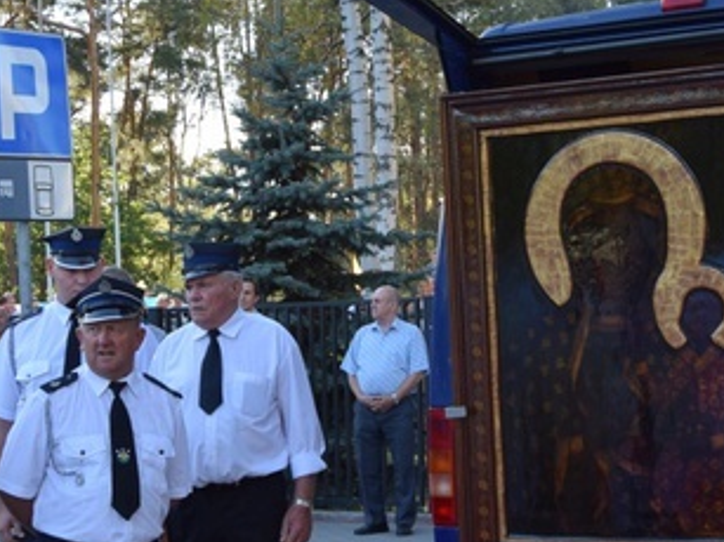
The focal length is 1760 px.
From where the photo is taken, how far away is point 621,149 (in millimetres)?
6260

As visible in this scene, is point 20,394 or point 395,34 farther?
point 395,34

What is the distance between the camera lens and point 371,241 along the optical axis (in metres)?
17.3

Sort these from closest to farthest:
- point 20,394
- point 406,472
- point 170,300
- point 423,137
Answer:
point 20,394
point 406,472
point 170,300
point 423,137

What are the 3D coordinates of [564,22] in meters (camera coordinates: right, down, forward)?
(0.82, -1.00, 7.14)

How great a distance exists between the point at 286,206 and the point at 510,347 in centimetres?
1092

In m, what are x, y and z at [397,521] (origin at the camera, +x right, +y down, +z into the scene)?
(0.29, 2.03, 14.22)

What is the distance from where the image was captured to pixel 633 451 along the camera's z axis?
250 inches

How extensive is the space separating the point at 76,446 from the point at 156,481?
31 cm

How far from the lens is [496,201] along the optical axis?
6.53 meters

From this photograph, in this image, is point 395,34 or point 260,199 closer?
point 260,199

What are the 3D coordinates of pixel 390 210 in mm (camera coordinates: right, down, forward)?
(370, -781, 23002)

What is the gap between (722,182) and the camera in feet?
19.9

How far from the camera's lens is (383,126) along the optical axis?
80.5 ft

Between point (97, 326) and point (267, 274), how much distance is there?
35.1ft

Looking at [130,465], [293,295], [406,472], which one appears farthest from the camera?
[293,295]

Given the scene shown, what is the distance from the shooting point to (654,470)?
20.7ft

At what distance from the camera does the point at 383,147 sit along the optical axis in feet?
81.5

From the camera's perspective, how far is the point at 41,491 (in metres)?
6.15

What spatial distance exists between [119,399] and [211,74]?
162 ft

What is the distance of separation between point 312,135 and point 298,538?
1066cm

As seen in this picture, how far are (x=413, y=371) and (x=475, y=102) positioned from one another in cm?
789

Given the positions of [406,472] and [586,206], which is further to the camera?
[406,472]
